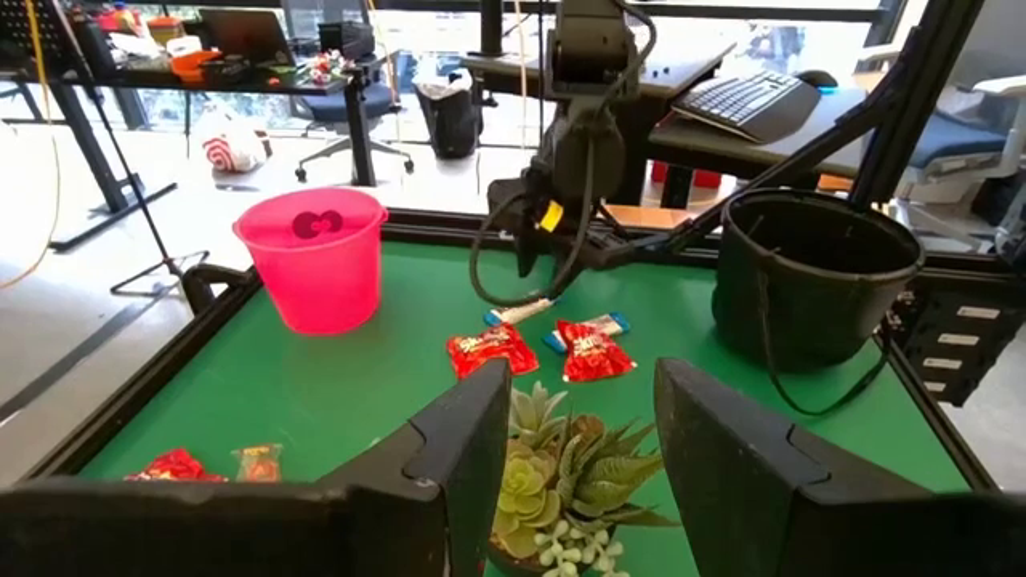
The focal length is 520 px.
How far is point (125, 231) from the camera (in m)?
2.477
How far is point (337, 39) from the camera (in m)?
2.036
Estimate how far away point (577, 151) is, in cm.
43.1
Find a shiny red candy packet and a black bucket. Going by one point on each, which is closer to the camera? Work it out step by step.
Shiny red candy packet: pixel (597, 358), depth ≈ 52.5 cm
Black bucket: pixel (799, 302), depth ≈ 45.2 cm
Compare the depths: 45.2 < 52.5
Closer to the camera: black bucket
